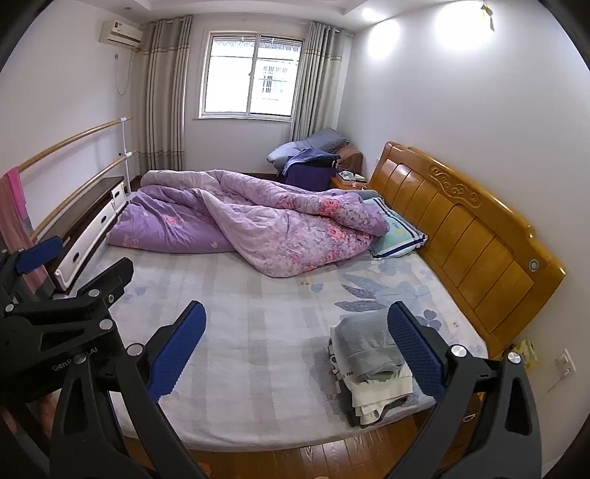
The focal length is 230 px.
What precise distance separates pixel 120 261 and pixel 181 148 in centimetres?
333.4

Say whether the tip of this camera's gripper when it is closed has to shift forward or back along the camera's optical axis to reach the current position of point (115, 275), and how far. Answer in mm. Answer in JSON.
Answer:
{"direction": "back", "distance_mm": 21}

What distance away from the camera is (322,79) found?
2.551m

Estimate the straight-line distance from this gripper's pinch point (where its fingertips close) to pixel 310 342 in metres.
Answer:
0.756

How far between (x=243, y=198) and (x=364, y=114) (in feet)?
6.079

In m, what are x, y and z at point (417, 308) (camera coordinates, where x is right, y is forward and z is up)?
(0.610, 0.975, -0.333)

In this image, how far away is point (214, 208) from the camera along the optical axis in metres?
1.172

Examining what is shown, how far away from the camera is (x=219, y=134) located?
9.466 feet

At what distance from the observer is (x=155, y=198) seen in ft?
4.270

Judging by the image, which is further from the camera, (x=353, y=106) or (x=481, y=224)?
(x=353, y=106)

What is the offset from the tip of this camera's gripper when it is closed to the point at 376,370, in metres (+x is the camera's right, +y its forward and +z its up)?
(0.231, 0.412, -0.329)

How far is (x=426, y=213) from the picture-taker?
4.290 feet

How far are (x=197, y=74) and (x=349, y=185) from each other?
2553 millimetres

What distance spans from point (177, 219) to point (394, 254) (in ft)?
4.259

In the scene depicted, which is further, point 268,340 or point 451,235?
point 451,235

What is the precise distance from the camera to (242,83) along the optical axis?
2619mm

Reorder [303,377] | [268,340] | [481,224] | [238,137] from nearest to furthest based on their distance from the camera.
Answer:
[303,377]
[268,340]
[481,224]
[238,137]

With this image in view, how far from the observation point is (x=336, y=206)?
1.182m

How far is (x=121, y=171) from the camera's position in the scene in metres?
2.163

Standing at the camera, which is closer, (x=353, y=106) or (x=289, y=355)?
(x=289, y=355)

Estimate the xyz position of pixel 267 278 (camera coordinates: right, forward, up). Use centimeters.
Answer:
(-12.6, 105.2, -17.5)

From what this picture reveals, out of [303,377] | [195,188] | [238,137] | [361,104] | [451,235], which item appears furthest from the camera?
[238,137]

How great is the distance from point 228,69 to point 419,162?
2.824m

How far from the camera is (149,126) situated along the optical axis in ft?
7.957

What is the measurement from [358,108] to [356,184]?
1.089 meters

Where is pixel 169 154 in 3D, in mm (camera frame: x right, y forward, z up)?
(-1822, 2778, 1263)

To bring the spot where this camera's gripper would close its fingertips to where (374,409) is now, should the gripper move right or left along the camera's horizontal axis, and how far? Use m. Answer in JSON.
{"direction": "right", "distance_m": 0.237}
